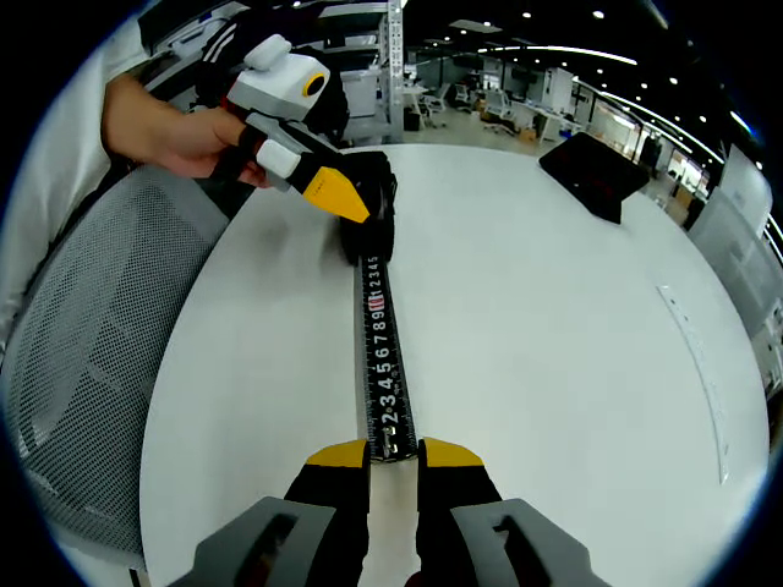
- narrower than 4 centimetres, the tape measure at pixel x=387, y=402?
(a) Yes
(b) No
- a
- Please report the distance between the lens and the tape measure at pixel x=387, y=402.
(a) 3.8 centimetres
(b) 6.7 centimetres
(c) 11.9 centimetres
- c
